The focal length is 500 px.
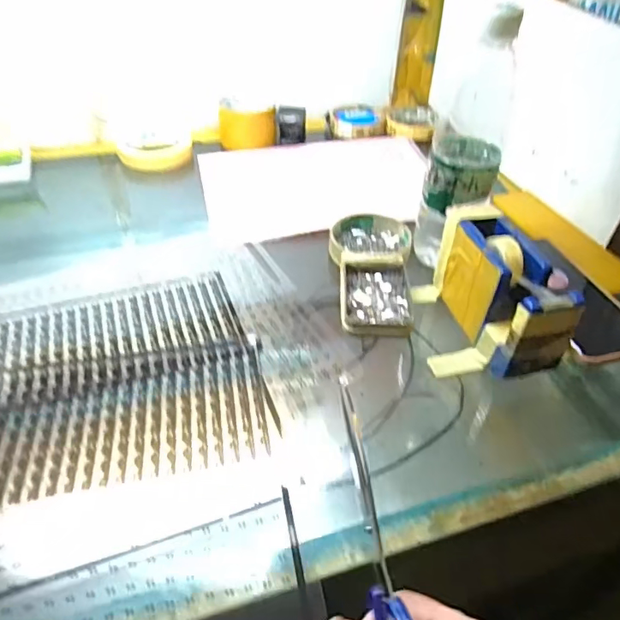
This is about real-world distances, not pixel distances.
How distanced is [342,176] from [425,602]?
0.506 meters

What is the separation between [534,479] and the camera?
1.084ft

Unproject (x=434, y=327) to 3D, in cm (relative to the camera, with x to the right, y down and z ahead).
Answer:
(15.3, 2.2, 61.5)

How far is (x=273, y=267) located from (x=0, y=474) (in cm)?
27.6

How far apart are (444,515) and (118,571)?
0.630 feet

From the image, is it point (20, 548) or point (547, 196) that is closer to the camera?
point (20, 548)

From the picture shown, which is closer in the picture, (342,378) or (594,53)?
(342,378)

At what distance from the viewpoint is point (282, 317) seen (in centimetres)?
43.2

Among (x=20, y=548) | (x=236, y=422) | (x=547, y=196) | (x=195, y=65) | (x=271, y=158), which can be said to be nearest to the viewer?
(x=20, y=548)

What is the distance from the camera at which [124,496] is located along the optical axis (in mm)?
306

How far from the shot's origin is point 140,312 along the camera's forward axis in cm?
42.8

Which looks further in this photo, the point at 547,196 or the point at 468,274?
the point at 547,196

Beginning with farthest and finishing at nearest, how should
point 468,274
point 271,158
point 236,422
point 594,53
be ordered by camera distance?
point 271,158
point 594,53
point 468,274
point 236,422

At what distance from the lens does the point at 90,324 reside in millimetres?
414

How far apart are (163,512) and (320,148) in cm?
53.5

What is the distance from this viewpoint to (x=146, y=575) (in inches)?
10.81

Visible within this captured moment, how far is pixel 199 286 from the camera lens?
18.01 inches

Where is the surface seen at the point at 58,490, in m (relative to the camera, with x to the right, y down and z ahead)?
(-0.153, 0.110, 0.306)

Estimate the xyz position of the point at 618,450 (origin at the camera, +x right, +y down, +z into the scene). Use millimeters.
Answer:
(212, 97, 345)

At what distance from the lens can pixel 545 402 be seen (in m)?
0.588

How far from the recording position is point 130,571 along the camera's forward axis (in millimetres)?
276

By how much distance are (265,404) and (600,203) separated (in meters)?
0.393

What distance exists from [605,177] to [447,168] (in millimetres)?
186
